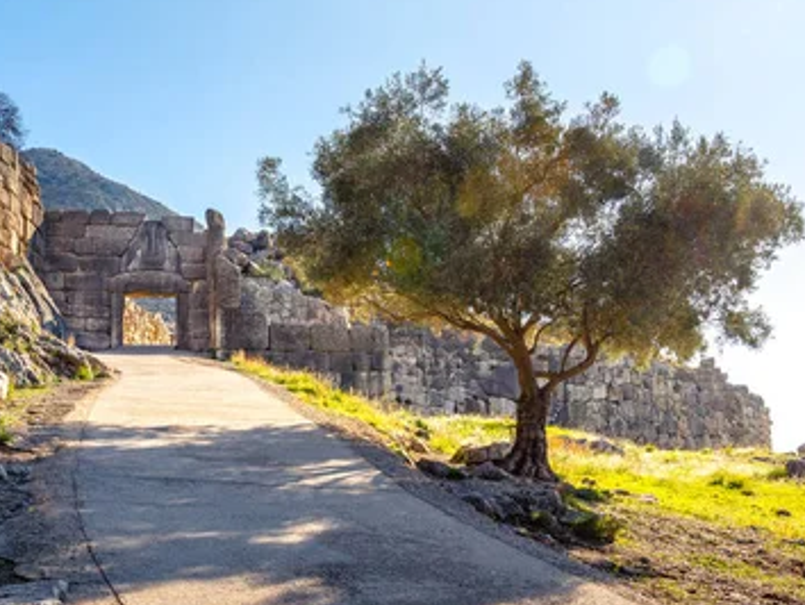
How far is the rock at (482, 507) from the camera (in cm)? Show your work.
Edge pixels: (462, 496), (502, 518)
Actual span ≈ 35.8 cm
Apparent span = √((502 - 462)² + (518 - 496)²) = 46 px
Focal length ≈ 910 px
Distance = focal length · actual span / apparent span = 910 · 35.8 / 46 = 708.2 cm
